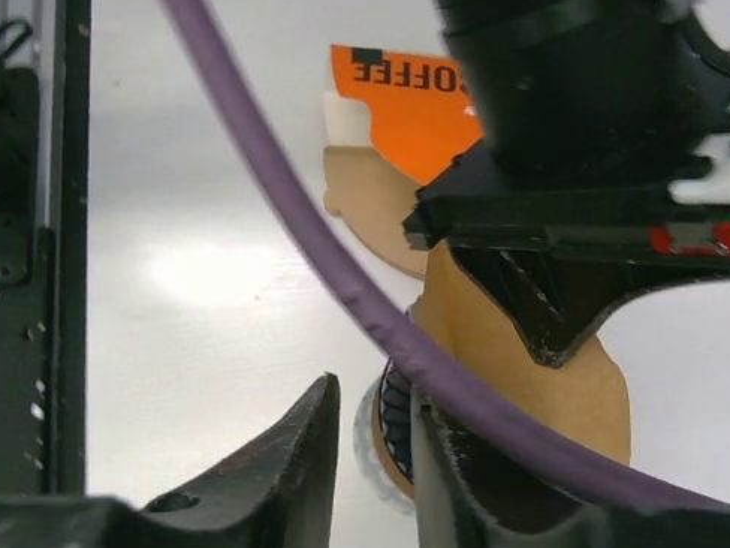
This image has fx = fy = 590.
Q: Report the depth difference of the point at (228, 17) with respect to the point at (500, 219).
A: About 392 millimetres
Q: Between the point at (443, 51) and the point at (500, 219), how far is it?
A: About 423 millimetres
Q: Can you tell how far the point at (5, 208) is from the camera?
A: About 461 millimetres
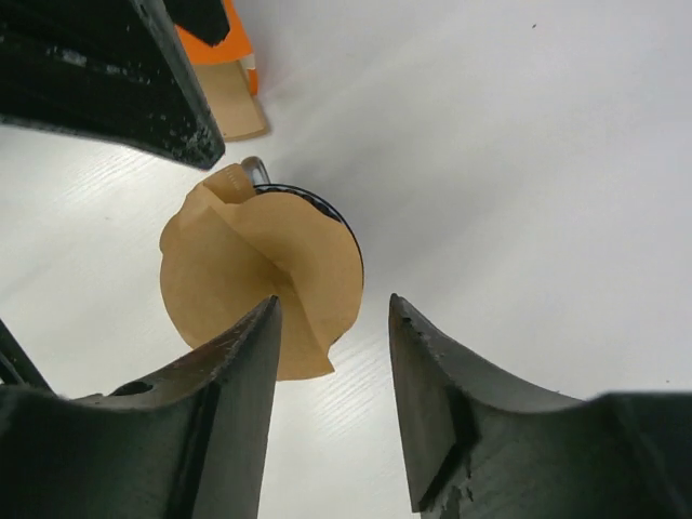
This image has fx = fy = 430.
Q: Between the point at (601, 348) and the point at (659, 81), how far is it?
A: About 256 millimetres
Q: Can you tell how far the point at (193, 260) is from the camera?
A: About 158 millimetres
